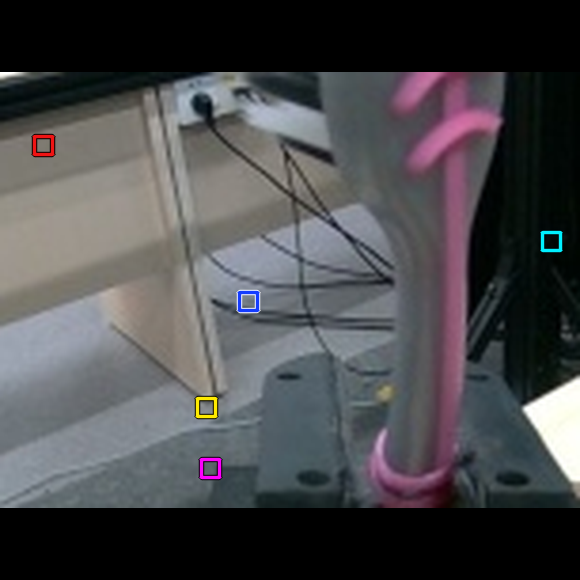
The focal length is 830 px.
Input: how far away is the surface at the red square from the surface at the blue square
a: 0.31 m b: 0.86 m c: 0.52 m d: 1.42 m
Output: b
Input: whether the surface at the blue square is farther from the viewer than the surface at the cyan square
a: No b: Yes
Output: b
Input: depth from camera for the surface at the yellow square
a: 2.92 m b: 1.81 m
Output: b
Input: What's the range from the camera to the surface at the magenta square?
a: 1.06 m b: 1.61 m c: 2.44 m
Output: b
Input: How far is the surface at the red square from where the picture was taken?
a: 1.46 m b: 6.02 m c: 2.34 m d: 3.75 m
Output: a
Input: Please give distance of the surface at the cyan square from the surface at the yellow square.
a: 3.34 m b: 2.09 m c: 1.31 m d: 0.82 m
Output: d
